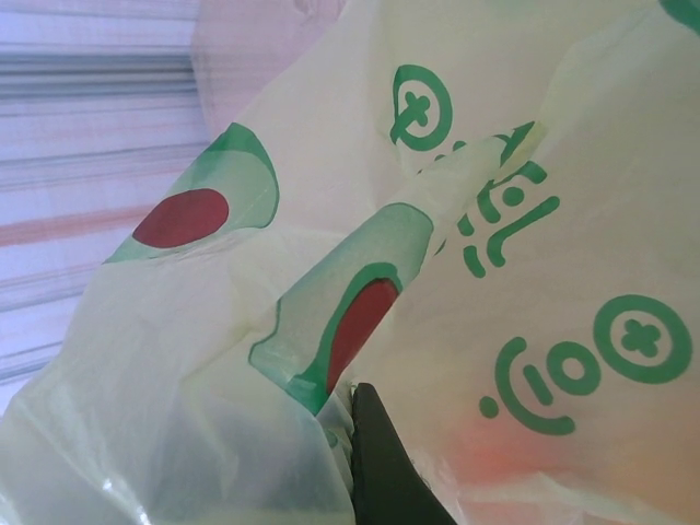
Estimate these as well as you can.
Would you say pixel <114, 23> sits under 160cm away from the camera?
Yep
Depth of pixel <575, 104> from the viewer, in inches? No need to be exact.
Looks like 7in.
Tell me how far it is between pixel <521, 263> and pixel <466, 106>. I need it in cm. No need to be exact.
Close to 9cm.
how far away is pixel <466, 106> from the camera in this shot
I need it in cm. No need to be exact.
That's 22cm.
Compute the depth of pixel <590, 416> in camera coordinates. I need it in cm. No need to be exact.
20cm from the camera.
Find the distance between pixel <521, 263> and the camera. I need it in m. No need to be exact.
It's 0.21m away.
